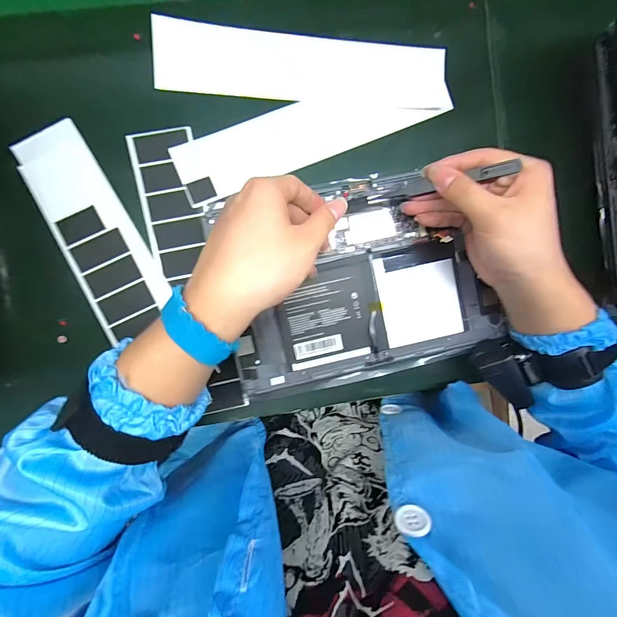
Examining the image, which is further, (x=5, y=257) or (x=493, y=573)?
(x=5, y=257)

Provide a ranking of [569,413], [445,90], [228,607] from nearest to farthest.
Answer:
1. [228,607]
2. [569,413]
3. [445,90]

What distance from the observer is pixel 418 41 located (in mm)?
336

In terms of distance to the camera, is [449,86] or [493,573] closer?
[493,573]

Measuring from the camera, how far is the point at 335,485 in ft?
0.84

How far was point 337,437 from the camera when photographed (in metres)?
0.32

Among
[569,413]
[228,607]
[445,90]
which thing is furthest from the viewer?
[445,90]

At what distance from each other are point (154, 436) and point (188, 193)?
219 mm

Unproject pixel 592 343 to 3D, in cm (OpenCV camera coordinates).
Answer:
(21.8, 2.7, 26.6)

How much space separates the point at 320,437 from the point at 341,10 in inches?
16.00

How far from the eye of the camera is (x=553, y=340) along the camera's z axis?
0.904 ft

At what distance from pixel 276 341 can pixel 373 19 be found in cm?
32.2

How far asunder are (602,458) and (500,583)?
0.20 meters

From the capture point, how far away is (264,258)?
8.32 inches

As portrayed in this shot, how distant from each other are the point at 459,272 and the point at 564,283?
8.3 cm

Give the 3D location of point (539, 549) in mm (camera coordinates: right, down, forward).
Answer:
(112, 116, 168)

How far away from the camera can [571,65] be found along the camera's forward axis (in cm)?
33.5

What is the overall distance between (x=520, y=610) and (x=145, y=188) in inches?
15.26

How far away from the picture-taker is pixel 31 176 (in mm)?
315

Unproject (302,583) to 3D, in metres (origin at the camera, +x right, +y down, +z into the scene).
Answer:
(-0.003, 0.148, 0.188)

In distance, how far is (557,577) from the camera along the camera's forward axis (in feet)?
0.53

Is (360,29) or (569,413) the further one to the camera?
(360,29)

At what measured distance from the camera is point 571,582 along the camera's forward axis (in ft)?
0.52
